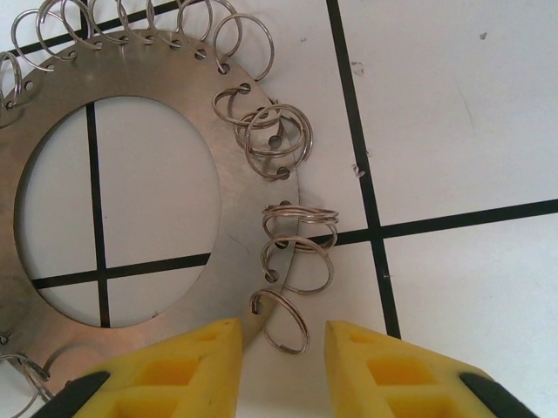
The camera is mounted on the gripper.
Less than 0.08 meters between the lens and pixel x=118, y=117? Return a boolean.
false
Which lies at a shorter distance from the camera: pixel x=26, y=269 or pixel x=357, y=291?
pixel x=357, y=291
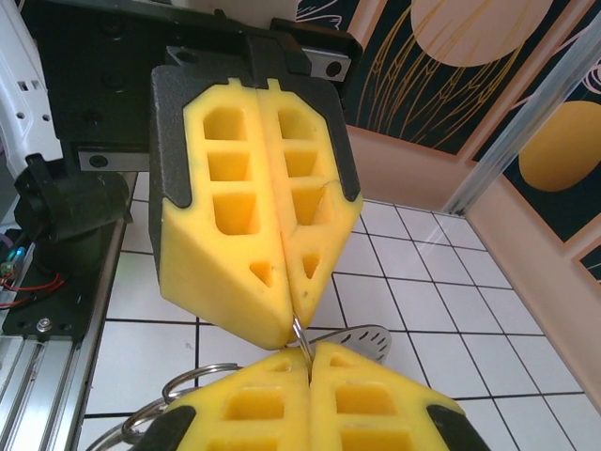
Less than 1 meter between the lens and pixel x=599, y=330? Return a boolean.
true
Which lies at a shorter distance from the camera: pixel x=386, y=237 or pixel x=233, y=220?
pixel x=233, y=220
